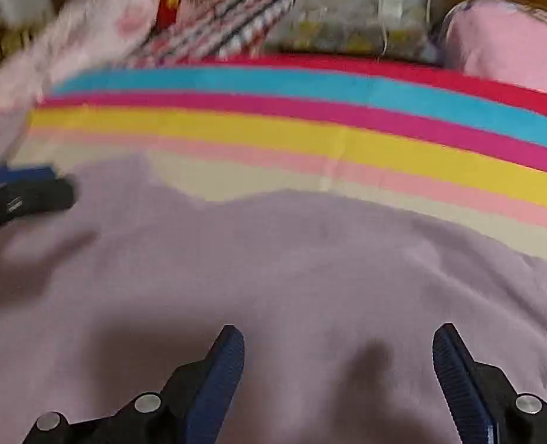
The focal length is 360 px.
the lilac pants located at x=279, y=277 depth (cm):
19.2
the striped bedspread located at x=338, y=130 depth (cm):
30.8
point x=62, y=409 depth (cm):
17.3
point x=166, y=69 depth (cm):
46.4
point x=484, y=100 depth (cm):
31.8
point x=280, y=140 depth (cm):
31.0
